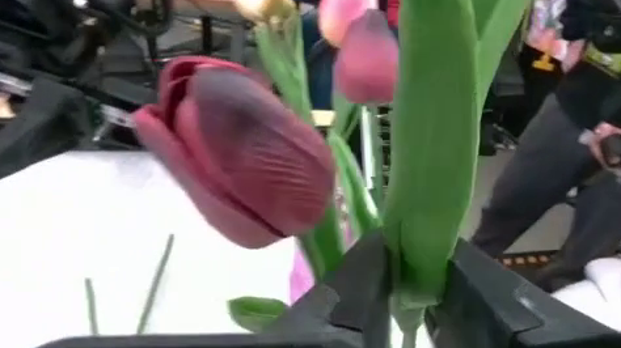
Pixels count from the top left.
Question: Give the along-axis distance from the fingertip plane to the dark maroon tulip at 368,54.
A) 2.1 in
B) 1.2 in
C) 3.7 in
Answer: C)

Question: Across and up/down, how far is the dark maroon tulip at 368,54 from where the TCP is pointing?
A) left: 0.5 in, up: 1.7 in
B) left: 0.5 in, down: 1.7 in
Answer: A)

Question: Determine the vertical component, in the gripper camera image, of the flower at 245,157's offset from the gripper's pointing line.
A) down: 1.2 in
B) up: 1.2 in
Answer: B)

Question: Which way is the flower at 245,157, left or right of the gripper jaws?
A) right
B) left
Answer: B)

